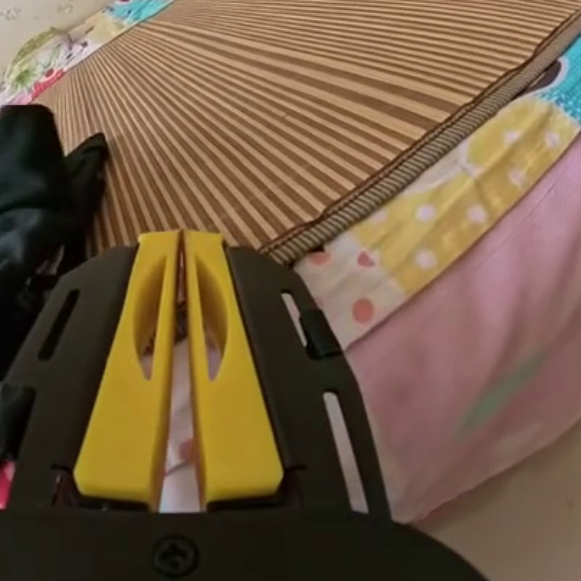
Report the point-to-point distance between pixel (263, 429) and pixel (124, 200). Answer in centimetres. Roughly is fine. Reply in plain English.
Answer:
A straight line from pixel (263, 429) to pixel (124, 200) would be 25 cm long.
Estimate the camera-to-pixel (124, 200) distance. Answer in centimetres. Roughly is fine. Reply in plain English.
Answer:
Pixel (124, 200) lies at roughly 27 cm from the camera.
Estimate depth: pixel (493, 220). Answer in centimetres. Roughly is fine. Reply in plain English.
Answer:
Pixel (493, 220) sits 17 cm from the camera.
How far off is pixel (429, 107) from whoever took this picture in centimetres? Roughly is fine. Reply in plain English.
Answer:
The distance from the camera to pixel (429, 107) is 22 cm.
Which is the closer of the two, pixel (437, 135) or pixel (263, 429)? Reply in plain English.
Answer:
Checking pixel (437, 135) against pixel (263, 429), the one with less depth is pixel (263, 429).
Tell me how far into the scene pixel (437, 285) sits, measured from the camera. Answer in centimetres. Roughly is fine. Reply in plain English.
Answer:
The distance from the camera to pixel (437, 285) is 17 cm.
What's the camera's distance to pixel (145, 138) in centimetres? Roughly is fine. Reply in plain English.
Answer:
The camera is separated from pixel (145, 138) by 33 cm.
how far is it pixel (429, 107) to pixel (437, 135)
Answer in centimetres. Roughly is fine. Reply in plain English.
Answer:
As the crow flies, pixel (429, 107) to pixel (437, 135) is 3 cm.
